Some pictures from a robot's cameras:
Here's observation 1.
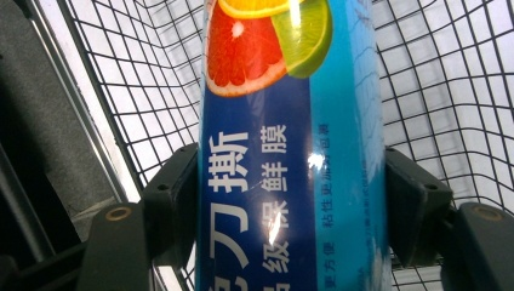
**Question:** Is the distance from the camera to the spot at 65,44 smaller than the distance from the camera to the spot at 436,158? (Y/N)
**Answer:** N

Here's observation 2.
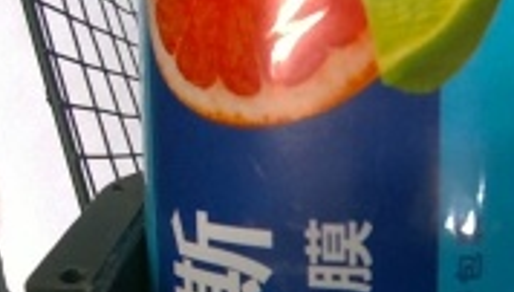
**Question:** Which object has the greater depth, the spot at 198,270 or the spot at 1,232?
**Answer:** spot at 1,232

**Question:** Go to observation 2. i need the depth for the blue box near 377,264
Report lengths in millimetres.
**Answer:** 58

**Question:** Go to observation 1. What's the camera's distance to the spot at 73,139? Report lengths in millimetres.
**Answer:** 989

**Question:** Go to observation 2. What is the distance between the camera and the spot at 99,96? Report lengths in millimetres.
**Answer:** 214

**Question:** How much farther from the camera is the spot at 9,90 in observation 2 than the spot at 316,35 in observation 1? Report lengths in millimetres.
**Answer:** 187

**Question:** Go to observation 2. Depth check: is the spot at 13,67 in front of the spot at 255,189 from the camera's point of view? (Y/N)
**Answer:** N

